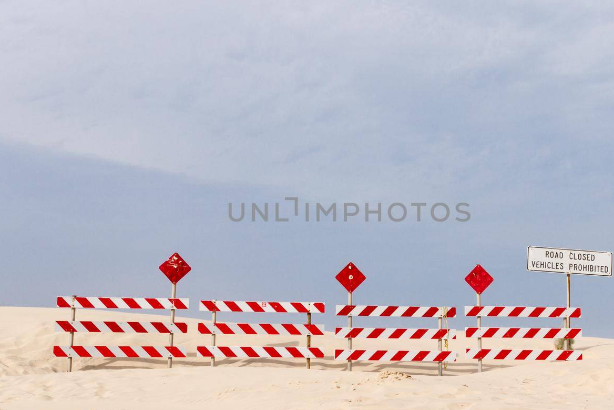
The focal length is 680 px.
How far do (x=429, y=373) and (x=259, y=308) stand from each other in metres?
4.29

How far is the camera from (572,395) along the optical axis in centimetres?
1142

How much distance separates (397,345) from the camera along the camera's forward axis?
2071 centimetres

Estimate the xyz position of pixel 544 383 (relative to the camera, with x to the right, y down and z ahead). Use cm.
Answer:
(468, 353, 1303)

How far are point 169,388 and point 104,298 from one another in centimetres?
452

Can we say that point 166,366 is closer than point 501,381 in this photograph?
No

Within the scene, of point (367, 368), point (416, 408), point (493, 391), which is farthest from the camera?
point (367, 368)

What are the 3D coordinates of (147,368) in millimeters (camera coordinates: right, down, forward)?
(-3592, 3700, 15476)

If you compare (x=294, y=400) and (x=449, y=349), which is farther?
(x=449, y=349)

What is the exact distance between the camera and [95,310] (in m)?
25.2

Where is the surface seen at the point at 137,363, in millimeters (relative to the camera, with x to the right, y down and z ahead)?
(-4025, 3802, 16386)

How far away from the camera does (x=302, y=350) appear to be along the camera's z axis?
1534 cm

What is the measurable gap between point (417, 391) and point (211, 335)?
9.15 meters

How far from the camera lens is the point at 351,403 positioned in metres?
9.21

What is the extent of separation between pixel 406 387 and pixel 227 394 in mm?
2865

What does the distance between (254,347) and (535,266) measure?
7243 mm

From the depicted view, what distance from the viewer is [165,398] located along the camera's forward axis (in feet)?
36.0

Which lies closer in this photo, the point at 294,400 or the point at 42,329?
the point at 294,400

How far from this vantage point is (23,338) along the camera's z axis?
58.5ft

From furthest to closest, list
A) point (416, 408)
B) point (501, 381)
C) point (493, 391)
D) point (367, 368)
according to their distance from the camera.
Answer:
point (367, 368) → point (501, 381) → point (493, 391) → point (416, 408)

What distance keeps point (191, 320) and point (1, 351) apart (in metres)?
6.44

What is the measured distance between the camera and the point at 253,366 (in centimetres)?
1602

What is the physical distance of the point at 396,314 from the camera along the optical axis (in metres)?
14.9
